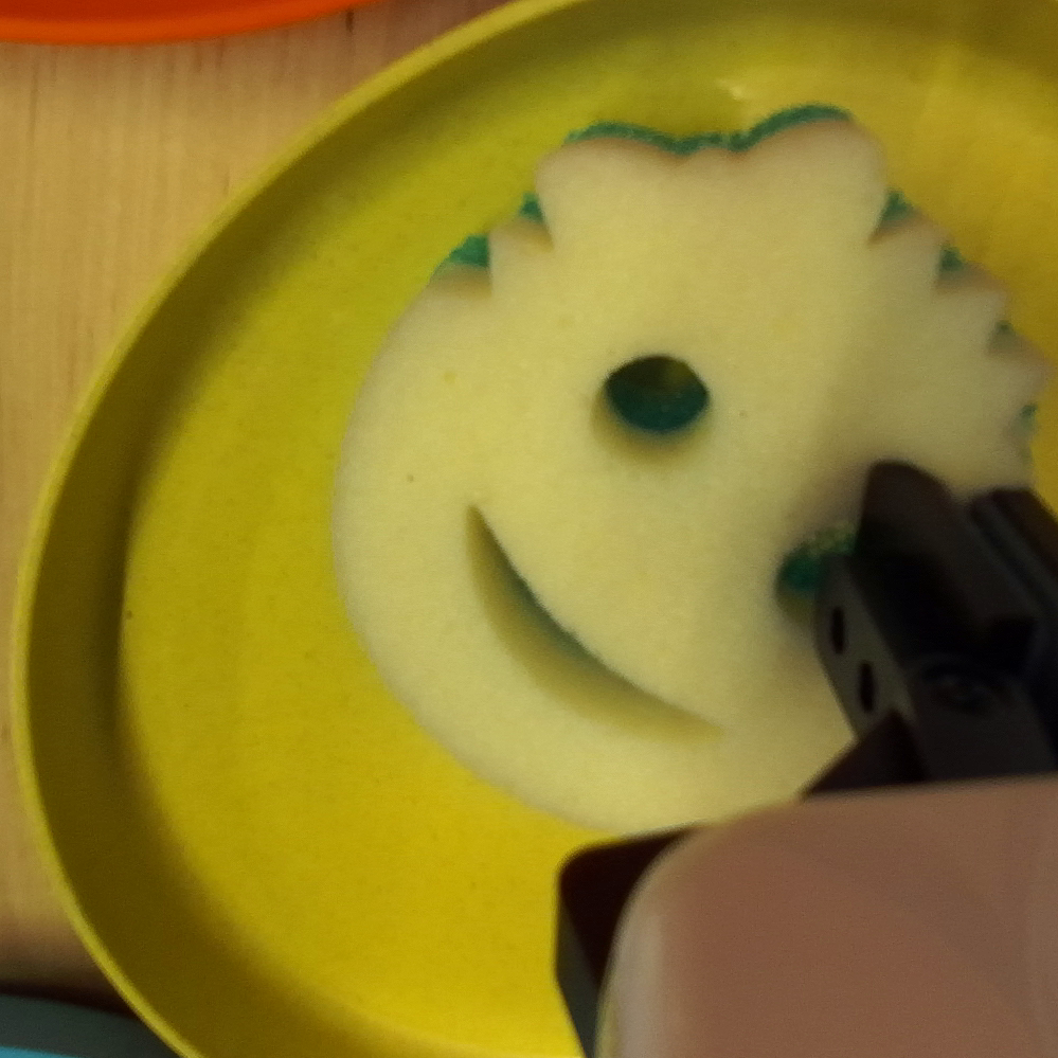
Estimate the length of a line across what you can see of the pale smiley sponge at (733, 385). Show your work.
Actual span ≈ 9.8 cm
Endpoints: (453, 755), (886, 185)
Span in the image = √((886 - 453)² + (755 - 185)²) = 716 px
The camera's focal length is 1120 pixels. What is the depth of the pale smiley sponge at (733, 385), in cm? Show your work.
Distance = focal length × actual span / span in the image = 1120 × 9.8 / 716 = 15.3 cm
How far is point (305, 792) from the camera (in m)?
0.222
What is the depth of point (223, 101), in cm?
16.7
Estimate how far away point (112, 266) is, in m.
0.175
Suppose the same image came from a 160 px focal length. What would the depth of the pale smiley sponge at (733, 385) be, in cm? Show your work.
Distance = focal length × actual span / span in the image = 160 × 9.8 / 716 = 2.2 cm
